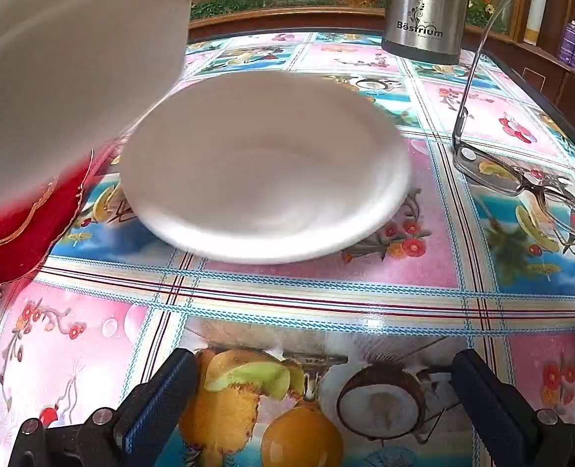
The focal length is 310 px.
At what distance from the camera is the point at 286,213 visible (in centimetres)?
16.0

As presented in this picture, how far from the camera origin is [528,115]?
0.248 metres

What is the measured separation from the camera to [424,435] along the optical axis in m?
0.084

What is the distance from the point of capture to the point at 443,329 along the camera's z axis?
110 mm

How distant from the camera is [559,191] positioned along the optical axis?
0.162 m

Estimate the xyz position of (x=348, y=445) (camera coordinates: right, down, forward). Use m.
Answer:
(0.020, 0.074, 0.086)

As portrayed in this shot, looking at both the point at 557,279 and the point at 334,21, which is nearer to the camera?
the point at 557,279

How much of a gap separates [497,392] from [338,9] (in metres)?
1.259

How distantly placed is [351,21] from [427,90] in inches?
37.61

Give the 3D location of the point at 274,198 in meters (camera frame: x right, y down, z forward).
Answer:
(-0.007, -0.019, 0.167)

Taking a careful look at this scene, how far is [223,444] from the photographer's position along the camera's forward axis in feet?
0.295

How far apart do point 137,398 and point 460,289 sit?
0.446 feet

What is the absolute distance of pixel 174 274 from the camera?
144 mm

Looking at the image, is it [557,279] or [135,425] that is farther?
[557,279]

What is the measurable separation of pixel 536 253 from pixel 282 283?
0.142 meters

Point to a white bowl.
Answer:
[264, 167]

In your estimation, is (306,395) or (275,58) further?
(275,58)

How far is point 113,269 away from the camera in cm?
15.1
